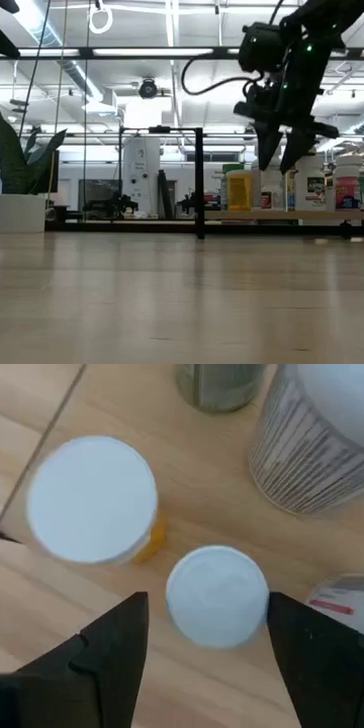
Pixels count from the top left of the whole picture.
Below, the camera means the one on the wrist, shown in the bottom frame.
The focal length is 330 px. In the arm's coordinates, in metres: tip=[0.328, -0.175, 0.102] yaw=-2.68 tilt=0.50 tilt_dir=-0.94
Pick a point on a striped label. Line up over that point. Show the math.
Striped label: at (304, 453)
Going straight down, the gripper lands at: (213, 604)
Gap right in the image ≈ 0.031 m
Gap up in the image ≈ 0.051 m
Image right, in the arm's axes = (cos(yaw), sin(yaw)) = (cos(-2.68), sin(-2.68)) = (-0.895, -0.445)
Image up, in the arm's axes = (-sin(yaw), cos(yaw)) = (0.445, -0.895)
Move = gap right × image right + gap up × image up = 0.031 × (-0.895, -0.445) + 0.051 × (0.445, -0.895) = (-0.005, -0.059) m
Target = tip + move = (0.328, -0.175) + (-0.005, -0.059) = (0.323, -0.234) m
Distance to move = √((-0.005)² + (-0.059)²) = 0.059 m
Lined up before the move (within 0.02 m)? 0.059 ≥ 0.02, so no
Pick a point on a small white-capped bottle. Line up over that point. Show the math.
Small white-capped bottle: at (215, 596)
Going straight down, the gripper lands at: (213, 604)
Gap right in the image ≈ 0.000 m
Gap up in the image ≈ 0.003 m
Image right, in the arm's axes = (cos(yaw), sin(yaw)) = (cos(-2.68), sin(-2.68)) = (-0.895, -0.445)
Image up, in the arm's axes = (-sin(yaw), cos(yaw)) = (0.445, -0.895)
Move = gap right × image right + gap up × image up = 0.000 × (-0.895, -0.445) + 0.003 × (0.445, -0.895) = (0.001, -0.003) m
Target = tip + move = (0.328, -0.175) + (0.001, -0.003) = (0.329, -0.178) m
Distance to move = √(0.001² + (-0.003)²) = 0.003 m
Lined up before the move (within 0.02 m)? 0.003 < 0.02, so yes
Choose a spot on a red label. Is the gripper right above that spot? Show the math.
Red label: at (333, 607)
Going straight down, the gripper lands at: (213, 604)
Gap right in the image ≈ 0.047 m
Gap up in the image ≈ -0.001 m
Image right, in the arm's axes = (cos(yaw), sin(yaw)) = (cos(-2.68), sin(-2.68)) = (-0.895, -0.445)
Image up, in the arm's axes = (-sin(yaw), cos(yaw)) = (0.445, -0.895)
Move = gap right × image right + gap up × image up = 0.047 × (-0.895, -0.445) + (-0.001) × (0.445, -0.895) = (-0.043, -0.020) m
Target = tip + move = (0.328, -0.175) + (-0.043, -0.020) = (0.285, -0.195) m
Distance to move = √((-0.043)² + (-0.020)²) = 0.047 m
Lined up (within 0.02 m)? 0.047 ≥ 0.02, so no
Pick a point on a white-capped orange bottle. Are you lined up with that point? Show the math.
White-capped orange bottle: at (92, 500)
Going straight down, the gripper lands at: (213, 604)
Gap right in the image ≈ -0.040 m
Gap up in the image ≈ 0.034 m
Image right, in the arm's axes = (cos(yaw), sin(yaw)) = (cos(-2.68), sin(-2.68)) = (-0.895, -0.445)
Image up, in the arm's axes = (-sin(yaw), cos(yaw)) = (0.445, -0.895)
Move = gap right × image right + gap up × image up = -0.040 × (-0.895, -0.445) + 0.034 × (0.445, -0.895) = (0.051, -0.013) m
Target = tip + move = (0.328, -0.175) + (0.051, -0.013) = (0.379, -0.188) m
Distance to move = √(0.051² + (-0.013)²) = 0.053 m
Lined up (within 0.02 m)? 0.053 ≥ 0.02, so no
